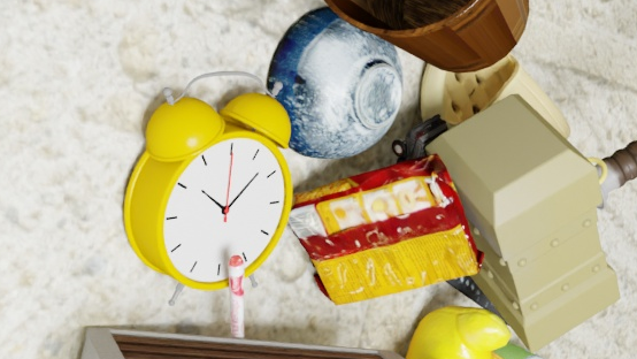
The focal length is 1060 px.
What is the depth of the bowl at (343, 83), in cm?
76.5
